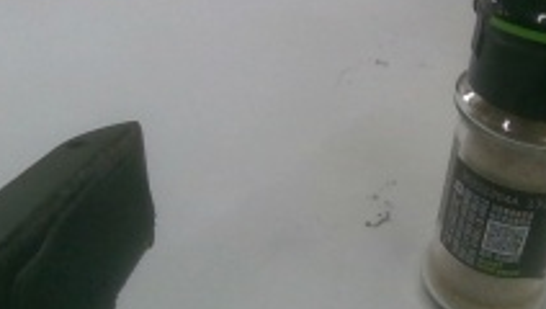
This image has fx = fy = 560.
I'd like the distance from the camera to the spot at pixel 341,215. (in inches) Roughly 8.7 inches from the viewpoint.
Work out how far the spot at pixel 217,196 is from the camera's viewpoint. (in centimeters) Close to 22.9 centimeters.
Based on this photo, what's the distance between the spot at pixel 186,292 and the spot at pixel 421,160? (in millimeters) Around 118 millimeters.
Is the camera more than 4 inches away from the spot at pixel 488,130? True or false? true
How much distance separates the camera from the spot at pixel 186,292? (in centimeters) 19.4 centimeters or so.
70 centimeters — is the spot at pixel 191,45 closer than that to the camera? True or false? true
